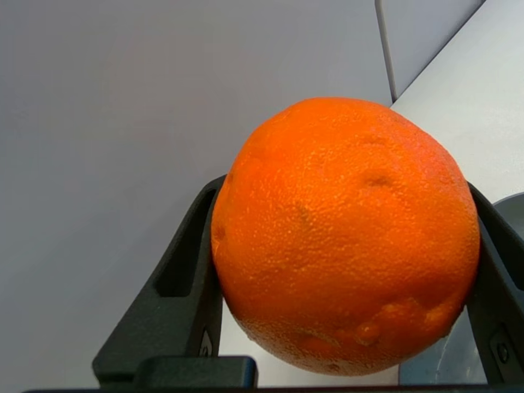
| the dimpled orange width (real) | 63 mm |
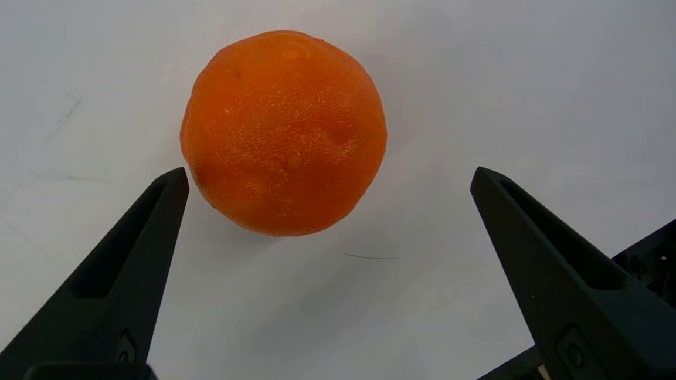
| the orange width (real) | 66 mm |
